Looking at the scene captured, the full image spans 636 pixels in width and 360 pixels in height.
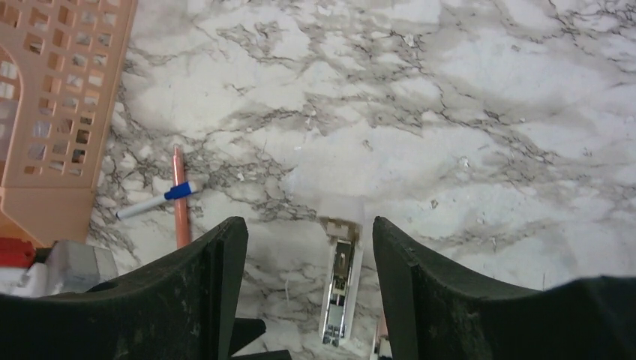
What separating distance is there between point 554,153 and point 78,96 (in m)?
0.44

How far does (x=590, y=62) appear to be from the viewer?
269 mm

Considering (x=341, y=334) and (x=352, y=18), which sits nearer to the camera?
(x=341, y=334)

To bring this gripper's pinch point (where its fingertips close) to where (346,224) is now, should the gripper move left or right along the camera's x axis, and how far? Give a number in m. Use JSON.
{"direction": "right", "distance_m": 0.021}

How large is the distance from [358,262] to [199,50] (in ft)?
0.87

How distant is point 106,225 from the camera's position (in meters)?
0.35

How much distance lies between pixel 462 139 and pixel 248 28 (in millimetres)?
233

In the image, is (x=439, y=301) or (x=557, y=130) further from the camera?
(x=557, y=130)

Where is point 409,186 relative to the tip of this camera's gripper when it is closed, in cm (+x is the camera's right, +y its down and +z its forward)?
(8.6, -1.5, 14.5)

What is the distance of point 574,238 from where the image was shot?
0.27 metres

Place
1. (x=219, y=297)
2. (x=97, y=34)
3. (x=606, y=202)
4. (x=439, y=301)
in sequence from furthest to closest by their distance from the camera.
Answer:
1. (x=97, y=34)
2. (x=606, y=202)
3. (x=219, y=297)
4. (x=439, y=301)

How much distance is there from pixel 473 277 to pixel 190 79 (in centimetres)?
33.6

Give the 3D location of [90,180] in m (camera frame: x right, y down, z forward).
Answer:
(-0.247, -0.002, 0.347)

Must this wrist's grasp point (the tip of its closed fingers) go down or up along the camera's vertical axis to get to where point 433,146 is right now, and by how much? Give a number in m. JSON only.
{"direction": "up", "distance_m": 0.050}

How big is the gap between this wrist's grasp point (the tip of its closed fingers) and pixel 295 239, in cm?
16.8

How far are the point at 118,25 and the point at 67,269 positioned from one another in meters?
0.30

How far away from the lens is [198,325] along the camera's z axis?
0.09 m

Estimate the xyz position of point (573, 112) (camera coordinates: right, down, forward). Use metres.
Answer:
(0.213, -0.058, 0.270)

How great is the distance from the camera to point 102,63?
0.33 m

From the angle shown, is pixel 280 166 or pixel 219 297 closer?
pixel 219 297

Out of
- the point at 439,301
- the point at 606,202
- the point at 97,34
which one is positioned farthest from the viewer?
the point at 97,34

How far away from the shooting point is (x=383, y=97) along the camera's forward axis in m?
0.30

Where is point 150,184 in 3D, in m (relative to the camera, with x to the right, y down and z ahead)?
(-0.180, 0.002, 0.343)

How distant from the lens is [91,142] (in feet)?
1.11

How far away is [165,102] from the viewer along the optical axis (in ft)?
1.12

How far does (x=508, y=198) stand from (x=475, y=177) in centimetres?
3.2

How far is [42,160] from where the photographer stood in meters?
0.29
